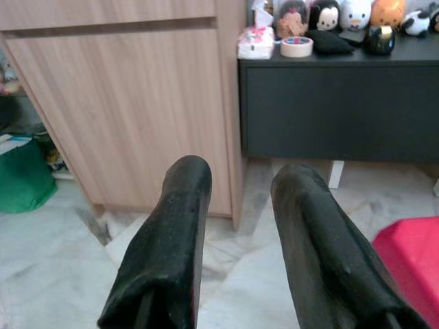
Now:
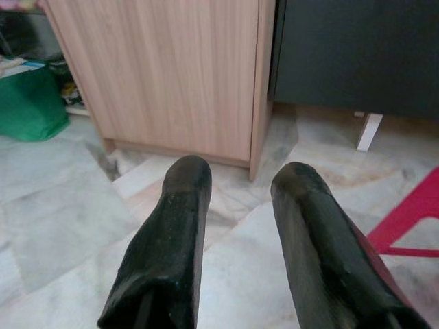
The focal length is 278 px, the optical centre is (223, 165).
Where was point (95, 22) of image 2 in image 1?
[80, 112]
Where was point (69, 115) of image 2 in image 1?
[56, 180]
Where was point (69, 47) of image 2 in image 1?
[56, 132]
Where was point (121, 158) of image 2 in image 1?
[111, 220]
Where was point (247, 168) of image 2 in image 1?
[230, 218]
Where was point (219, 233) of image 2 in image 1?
[211, 288]
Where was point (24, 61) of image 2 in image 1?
[10, 136]
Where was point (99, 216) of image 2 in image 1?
[95, 285]
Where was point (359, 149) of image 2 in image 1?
[330, 187]
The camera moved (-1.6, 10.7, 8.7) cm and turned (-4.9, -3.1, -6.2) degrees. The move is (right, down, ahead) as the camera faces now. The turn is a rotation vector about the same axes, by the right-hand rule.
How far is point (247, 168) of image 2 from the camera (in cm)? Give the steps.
Match in image 1: (230, 218)
Lens distortion: small
Without the rotation = (230, 218) rotated by (4.9, 3.1, 6.2) degrees = (240, 195)
Shift in y = 195 − 168 = 27 px
Pixels from centre = 195 − 165 = 30 px
Depth = (focal length × move down − pixels from centre × move ahead) / shift = (278 × 10.7 − 30 × 8.7) / 27 = (2974.6 − 261) / 27 = 2713.6 / 27 = 100.5 cm
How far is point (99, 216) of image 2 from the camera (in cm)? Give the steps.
Match in image 1: (95, 285)
Lens distortion: small
Without the rotation = (95, 285) rotated by (4.9, 3.1, 6.2) degrees = (106, 243)
Shift in y = 243 − 216 = 27 px
Pixels from centre = 243 − 165 = 78 px
Depth = (focal length × move down − pixels from centre × move ahead) / shift = (278 × 10.7 − 78 × 8.7) / 27 = (2974.6 − 678.6) / 27 = 2296 / 27 = 85.0 cm
